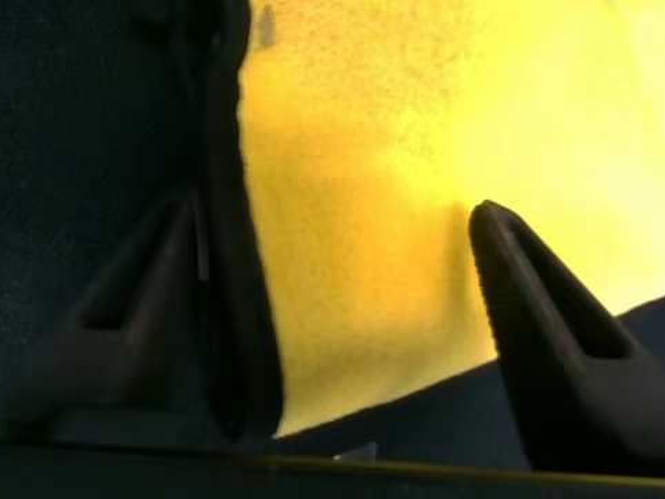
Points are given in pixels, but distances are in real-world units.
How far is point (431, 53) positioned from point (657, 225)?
0.416 ft

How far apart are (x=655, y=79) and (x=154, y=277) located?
0.695 feet

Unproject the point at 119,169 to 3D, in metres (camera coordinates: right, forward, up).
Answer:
(-0.054, 0.109, 0.020)

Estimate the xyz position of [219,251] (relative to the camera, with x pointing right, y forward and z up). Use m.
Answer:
(-0.028, 0.109, -0.001)

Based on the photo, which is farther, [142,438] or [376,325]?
[376,325]

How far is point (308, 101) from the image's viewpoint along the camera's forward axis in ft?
0.41

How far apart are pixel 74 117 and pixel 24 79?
1.3 centimetres

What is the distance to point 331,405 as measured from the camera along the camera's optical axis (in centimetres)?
12.7

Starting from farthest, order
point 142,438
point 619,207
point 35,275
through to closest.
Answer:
1. point 619,207
2. point 35,275
3. point 142,438

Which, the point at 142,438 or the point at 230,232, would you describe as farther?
the point at 230,232

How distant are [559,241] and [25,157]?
0.562ft

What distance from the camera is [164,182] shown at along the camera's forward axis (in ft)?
0.38

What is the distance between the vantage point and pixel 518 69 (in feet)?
0.51

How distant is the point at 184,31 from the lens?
0.11 metres

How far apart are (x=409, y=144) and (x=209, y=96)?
6.1 cm

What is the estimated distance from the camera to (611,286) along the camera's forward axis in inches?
7.20

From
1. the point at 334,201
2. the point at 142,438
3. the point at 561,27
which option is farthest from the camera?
the point at 561,27

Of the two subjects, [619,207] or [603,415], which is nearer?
[603,415]

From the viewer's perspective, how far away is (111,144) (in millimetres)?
107

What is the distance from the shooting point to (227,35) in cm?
11.3

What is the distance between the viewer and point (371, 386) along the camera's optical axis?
0.13m

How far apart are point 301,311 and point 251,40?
2.88 inches

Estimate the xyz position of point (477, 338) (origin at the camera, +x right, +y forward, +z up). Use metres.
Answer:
(0.046, 0.148, -0.029)
